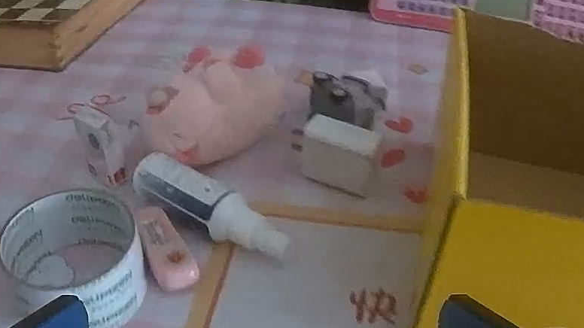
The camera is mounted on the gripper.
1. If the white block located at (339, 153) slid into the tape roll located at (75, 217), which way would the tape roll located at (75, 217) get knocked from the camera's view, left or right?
left
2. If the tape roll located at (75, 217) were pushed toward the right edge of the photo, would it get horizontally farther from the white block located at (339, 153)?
no
